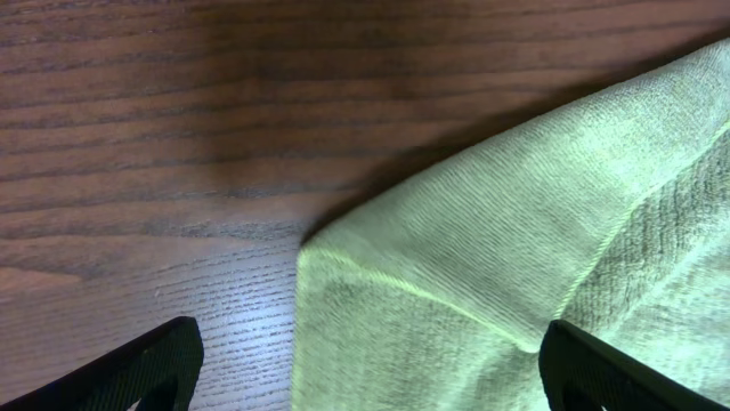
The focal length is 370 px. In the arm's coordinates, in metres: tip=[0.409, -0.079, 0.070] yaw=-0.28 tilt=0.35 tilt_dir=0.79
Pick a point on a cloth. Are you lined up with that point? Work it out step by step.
Cloth: at (564, 224)
Where the gripper would land: (336, 256)
Offset right in the image ≈ 0.115 m
Offset up in the image ≈ 0.012 m
Image right, in the arm's axes = (cos(yaw), sin(yaw)) = (cos(-0.28), sin(-0.28)) = (0.961, -0.276)
Image up, in the arm's axes = (-sin(yaw), cos(yaw)) = (0.276, 0.961)
Move = offset right * image right + offset up * image up = 0.115 * (0.961, -0.276) + 0.012 * (0.276, 0.961) = (0.114, -0.020) m
New position = tip + move = (0.409, -0.079) + (0.114, -0.020) = (0.523, -0.099) m
Distance to move = sqrt(0.114^2 + (-0.020)^2) = 0.116 m
Lined up (within 0.02 m)? 0.116 >= 0.02, so no
